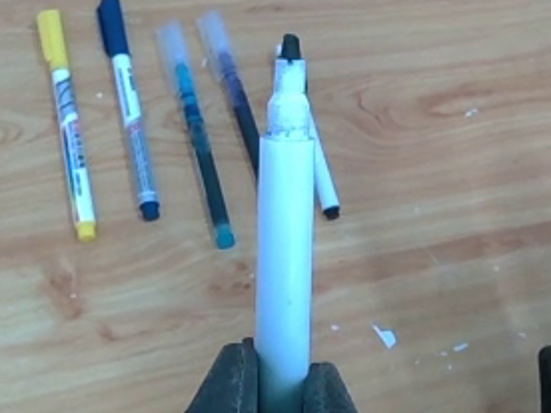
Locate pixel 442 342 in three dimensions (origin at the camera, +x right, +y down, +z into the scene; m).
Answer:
(0.090, 0.073, 0.415)

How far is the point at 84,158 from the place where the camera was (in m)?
0.42

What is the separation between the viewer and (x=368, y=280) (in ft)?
1.39

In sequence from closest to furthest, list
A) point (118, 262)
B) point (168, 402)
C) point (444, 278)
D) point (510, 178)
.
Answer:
1. point (168, 402)
2. point (118, 262)
3. point (444, 278)
4. point (510, 178)

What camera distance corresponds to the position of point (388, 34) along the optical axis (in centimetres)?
50.1

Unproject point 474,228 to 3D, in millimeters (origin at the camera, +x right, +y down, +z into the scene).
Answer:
(115, 13, 450)

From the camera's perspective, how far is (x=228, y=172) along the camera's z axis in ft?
1.44

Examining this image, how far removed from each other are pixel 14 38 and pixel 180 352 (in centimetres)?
20.5

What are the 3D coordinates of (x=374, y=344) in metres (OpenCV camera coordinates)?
(0.052, 0.073, 0.408)

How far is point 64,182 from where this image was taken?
0.42m

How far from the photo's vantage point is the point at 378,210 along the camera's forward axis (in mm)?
444

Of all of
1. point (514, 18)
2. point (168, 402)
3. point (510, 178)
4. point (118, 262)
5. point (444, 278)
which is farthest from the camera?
point (514, 18)

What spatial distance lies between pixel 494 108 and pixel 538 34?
0.240 feet

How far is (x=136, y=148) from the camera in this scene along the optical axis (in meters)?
0.43

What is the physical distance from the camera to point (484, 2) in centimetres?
52.7

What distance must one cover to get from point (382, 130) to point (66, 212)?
0.19 metres

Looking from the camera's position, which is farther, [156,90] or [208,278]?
[156,90]

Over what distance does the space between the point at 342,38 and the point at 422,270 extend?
0.515 feet

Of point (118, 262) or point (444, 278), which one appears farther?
point (444, 278)

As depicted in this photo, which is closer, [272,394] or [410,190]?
[272,394]

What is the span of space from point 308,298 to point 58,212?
305 millimetres

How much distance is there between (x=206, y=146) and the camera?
43.4cm

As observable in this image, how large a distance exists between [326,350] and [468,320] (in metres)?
0.08
